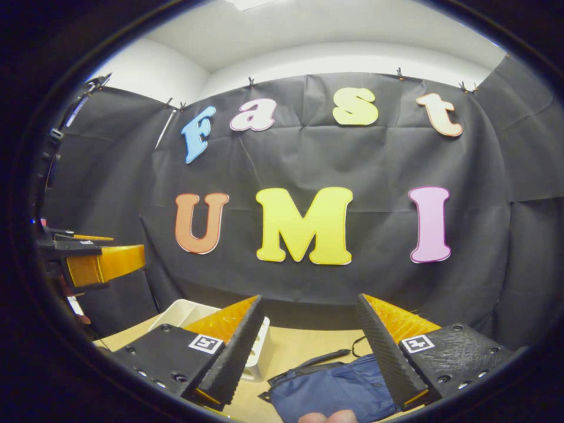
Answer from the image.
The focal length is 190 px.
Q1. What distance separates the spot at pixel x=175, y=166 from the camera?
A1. Somewhere near 33.0 in.

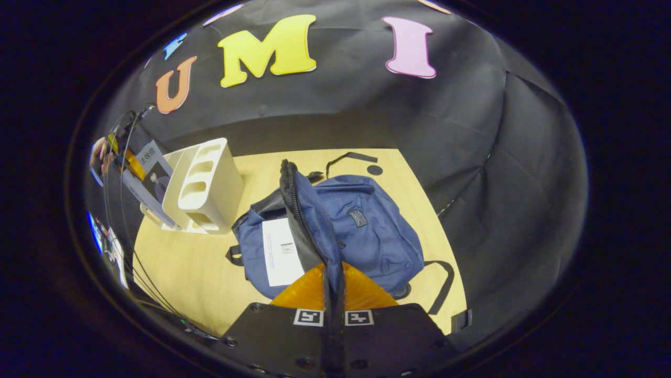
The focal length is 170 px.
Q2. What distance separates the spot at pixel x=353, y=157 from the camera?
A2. Somewhere near 25.0 in.

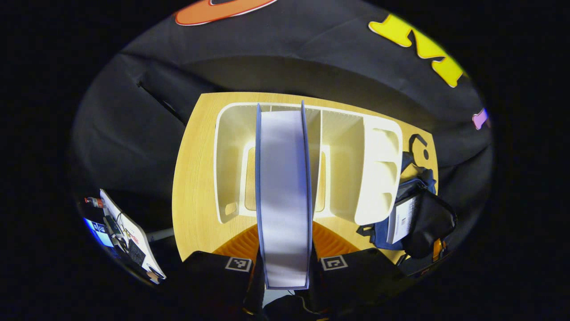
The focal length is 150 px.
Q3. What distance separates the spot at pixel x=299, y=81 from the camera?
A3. Somewhere near 13.3 in.

